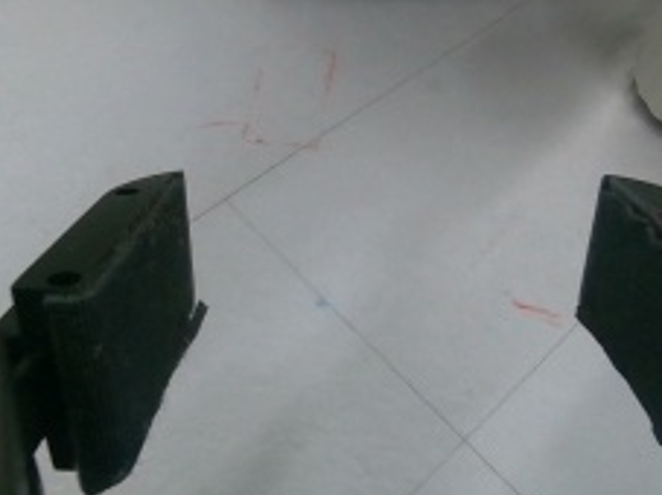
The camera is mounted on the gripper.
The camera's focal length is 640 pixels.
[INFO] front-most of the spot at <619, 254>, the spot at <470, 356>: The spot at <619, 254>.
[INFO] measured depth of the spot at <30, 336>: 8 centimeters.
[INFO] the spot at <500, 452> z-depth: 15 centimeters.
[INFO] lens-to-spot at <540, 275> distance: 17 centimeters.
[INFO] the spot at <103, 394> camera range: 8 centimeters.
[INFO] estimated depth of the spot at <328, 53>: 22 centimeters.
